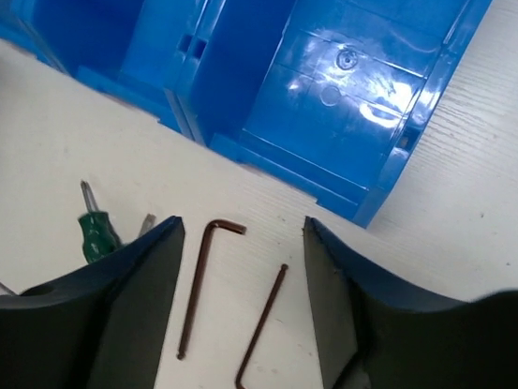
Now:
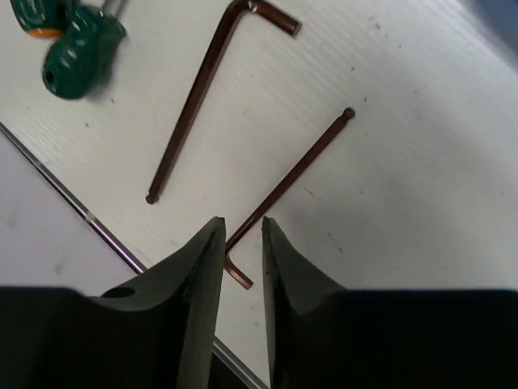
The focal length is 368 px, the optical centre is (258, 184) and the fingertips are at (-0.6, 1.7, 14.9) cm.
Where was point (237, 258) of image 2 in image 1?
[246, 383]
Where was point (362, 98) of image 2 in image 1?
[288, 257]
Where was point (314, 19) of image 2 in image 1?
[251, 223]
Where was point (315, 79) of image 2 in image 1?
[261, 253]
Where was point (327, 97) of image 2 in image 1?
[270, 261]
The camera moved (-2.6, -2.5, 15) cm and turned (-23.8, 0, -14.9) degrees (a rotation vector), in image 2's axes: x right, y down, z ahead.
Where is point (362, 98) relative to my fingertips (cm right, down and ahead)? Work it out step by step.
In image 1: (288, 257)
Lens distortion: small
Without the rotation = (288, 257) rotated by (23.8, 0, 14.9) degrees = (288, 109)
Shift in x = 288 − 362 = -74 px
Pixels from centre = 288 − 258 = 30 px
Depth = (focal length × move right − pixels from centre × move ahead) / shift = (368 × (-2.6) − 30 × 15) / (-74) = (-956.8 − 450) / (-74) = -1406.8 / (-74) = 19.0 cm
Right of the camera = (x − centre x) × depth / focal length = (362 − 258) × 19.0 / 368 = 5.4 cm
Down from the camera = (y − centre y) × depth / focal length = (98 − 184) × 19.0 / 368 = -4.4 cm
Offset = (right, down, depth) − fingertips = (5.4, -4.4, 19.0) − (-0.6, 1.7, 14.9) = (6.0, -6.1, 4.1) cm
Between the fingers? no
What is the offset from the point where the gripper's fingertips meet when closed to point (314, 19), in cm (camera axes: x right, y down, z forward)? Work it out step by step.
In image 1: (251, 223)
Lens distortion: small
Without the rotation = (251, 223) rotated by (23.8, 0, 14.9) degrees = (261, 65)
Shift in x = 261 − 314 = -53 px
Pixels from centre = 261 − 258 = 3 px
Depth = (focal length × move right − pixels from centre × move ahead) / shift = (368 × (-2.6) − 3 × 15) / (-53) = (-956.8 − 45) / (-53) = -1001.8 / (-53) = 18.9 cm
Right of the camera = (x − centre x) × depth / focal length = (314 − 258) × 18.9 / 368 = 2.9 cm
Down from the camera = (y − centre y) × depth / focal length = (19 − 184) × 18.9 / 368 = -8.5 cm
Offset = (right, down, depth) − fingertips = (2.9, -8.5, 18.9) − (-0.6, 1.7, 14.9) = (3.5, -10.2, 4.0) cm
Between the fingers? no
